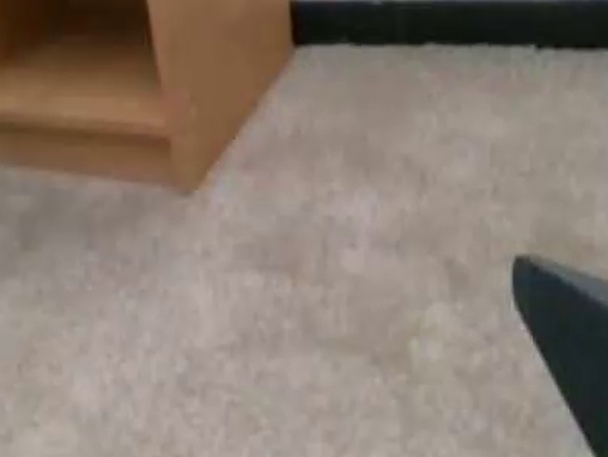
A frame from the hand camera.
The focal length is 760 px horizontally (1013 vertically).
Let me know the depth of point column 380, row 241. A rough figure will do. 712 mm.
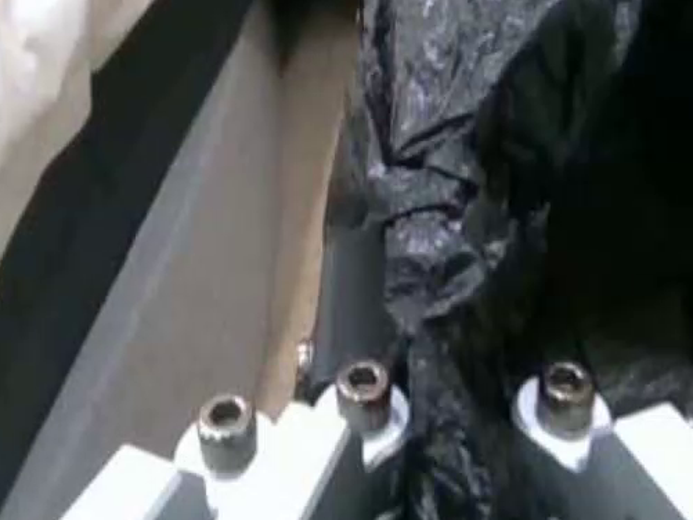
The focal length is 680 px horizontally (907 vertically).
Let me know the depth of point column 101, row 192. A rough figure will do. 568 mm.
